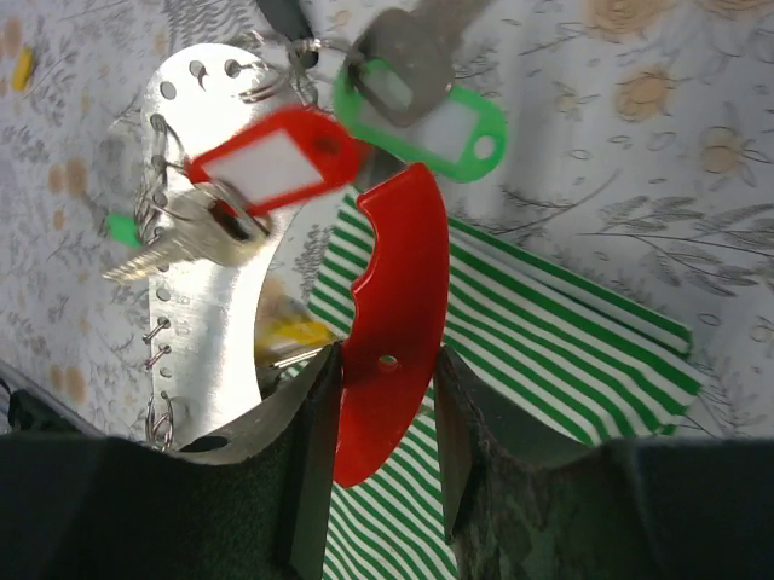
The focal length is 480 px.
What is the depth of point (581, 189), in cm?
20.4
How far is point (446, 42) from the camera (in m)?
0.23
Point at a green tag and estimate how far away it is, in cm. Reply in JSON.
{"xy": [122, 228], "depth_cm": 38.8}
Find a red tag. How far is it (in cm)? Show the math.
Position in the image: (296, 156)
Edge pixels: (254, 124), (293, 202)
Size in pixels = sqrt((293 - 254)^2 + (202 - 124)^2) = 87 px
True size ≈ 2.1 cm
Distance from the camera = focal length * true size / size in pixels = 480 * 2.1 / 87 = 11.6 cm
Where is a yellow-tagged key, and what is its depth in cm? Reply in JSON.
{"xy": [26, 63], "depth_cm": 45.8}
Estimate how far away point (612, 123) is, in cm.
19.5
